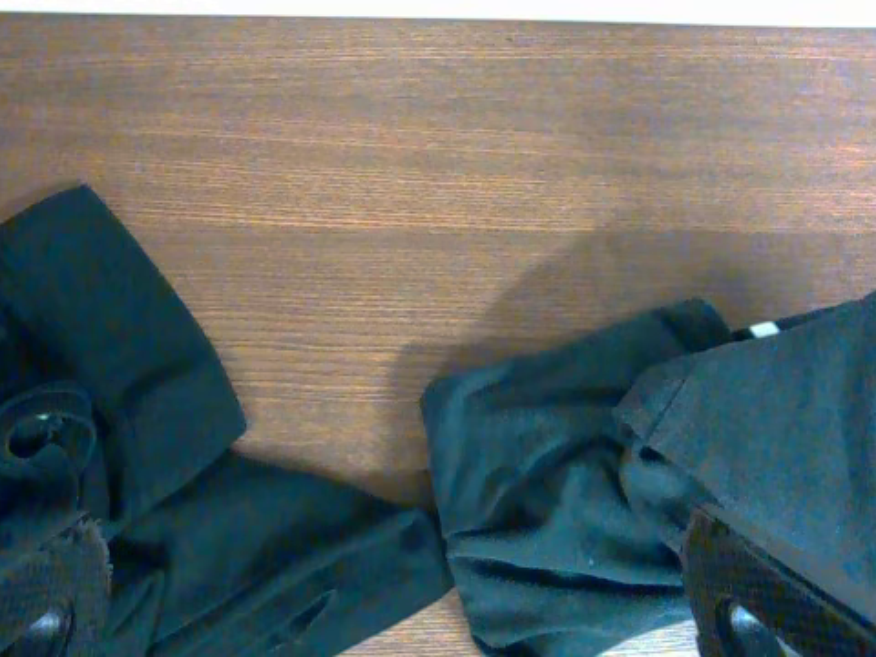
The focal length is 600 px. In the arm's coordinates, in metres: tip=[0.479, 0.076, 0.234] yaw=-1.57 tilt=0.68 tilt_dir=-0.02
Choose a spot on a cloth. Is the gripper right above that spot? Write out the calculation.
Cloth: at (805, 426)
Going straight down, the gripper lands at: (390, 486)
Error right in the picture ≈ 0.179 m
Error up in the picture ≈ 0.029 m
Picture right, in the arm's axes = (cos(yaw), sin(yaw)) = (cos(-1.57), sin(-1.57)) = (0.001, -1.000)
Picture up, in the arm's axes = (-sin(yaw), cos(yaw)) = (1.000, 0.001)
Move = error right × picture right + error up × picture up = 0.179 × (0.001, -1.000) + 0.029 × (1.000, 0.001) = (0.029, -0.179) m
Target = tip + move = (0.479, 0.076) + (0.029, -0.179) = (0.508, -0.103) m
Length of the move = √(0.029² + (-0.179)²) = 0.181 m
Lined up (within 0.02 m)? 0.181 ≥ 0.02, so no
